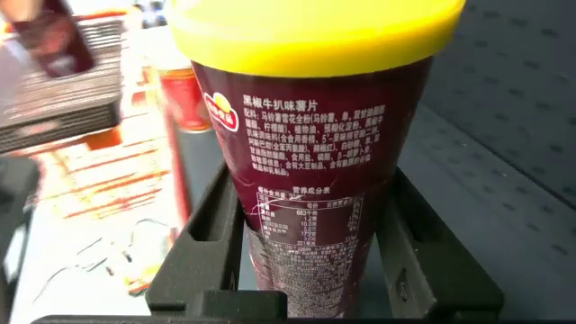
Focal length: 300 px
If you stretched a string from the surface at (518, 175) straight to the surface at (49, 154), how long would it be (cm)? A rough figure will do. About 88 cm.
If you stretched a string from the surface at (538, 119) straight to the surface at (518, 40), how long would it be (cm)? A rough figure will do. About 7 cm.
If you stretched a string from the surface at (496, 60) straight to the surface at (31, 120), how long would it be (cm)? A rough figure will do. About 80 cm.
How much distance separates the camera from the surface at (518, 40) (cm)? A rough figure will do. Its depth is about 26 cm.
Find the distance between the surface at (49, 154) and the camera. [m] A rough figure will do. The camera is 0.69 m from the surface at (49, 154).
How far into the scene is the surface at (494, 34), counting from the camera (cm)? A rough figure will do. I'd say 28 cm.
